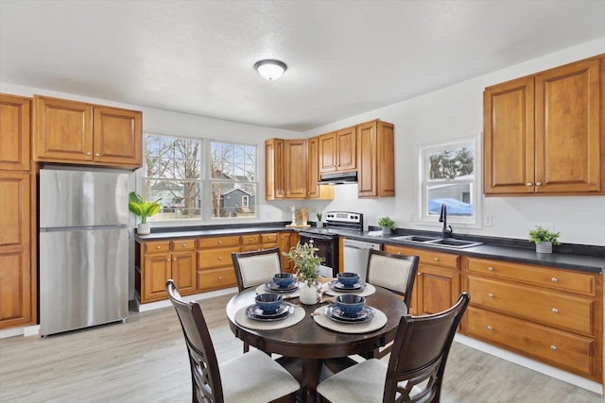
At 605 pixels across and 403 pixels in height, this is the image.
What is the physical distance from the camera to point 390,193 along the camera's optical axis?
4066 millimetres

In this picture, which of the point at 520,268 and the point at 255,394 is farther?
the point at 520,268

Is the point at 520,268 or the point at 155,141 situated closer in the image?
the point at 520,268

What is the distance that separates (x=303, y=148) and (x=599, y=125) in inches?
147

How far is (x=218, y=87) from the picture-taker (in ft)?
11.4

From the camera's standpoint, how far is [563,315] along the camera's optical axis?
2211 millimetres

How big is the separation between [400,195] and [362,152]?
2.59ft

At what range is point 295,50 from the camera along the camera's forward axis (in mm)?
2621

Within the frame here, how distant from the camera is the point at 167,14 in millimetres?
2109

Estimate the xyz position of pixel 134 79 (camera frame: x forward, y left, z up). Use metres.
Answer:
(3.24, 1.81, 1.32)

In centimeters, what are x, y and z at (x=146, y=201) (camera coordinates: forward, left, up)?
(429, 224, 0)

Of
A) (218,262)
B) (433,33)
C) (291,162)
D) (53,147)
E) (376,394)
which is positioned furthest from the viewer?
(291,162)

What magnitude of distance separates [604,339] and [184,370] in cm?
309

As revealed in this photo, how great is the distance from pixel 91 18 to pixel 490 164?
350 cm

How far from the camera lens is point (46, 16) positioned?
7.04 ft

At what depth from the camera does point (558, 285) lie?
2232mm

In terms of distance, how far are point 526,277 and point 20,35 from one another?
4459 mm

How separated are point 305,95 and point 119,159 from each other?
2.35m

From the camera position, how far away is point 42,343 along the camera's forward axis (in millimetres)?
2961

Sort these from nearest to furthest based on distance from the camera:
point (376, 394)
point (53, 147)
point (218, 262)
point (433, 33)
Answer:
point (376, 394), point (433, 33), point (53, 147), point (218, 262)

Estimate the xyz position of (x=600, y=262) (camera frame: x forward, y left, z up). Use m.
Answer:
(2.21, -2.19, -0.45)

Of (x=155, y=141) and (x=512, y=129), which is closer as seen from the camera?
(x=512, y=129)

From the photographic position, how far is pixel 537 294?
234cm
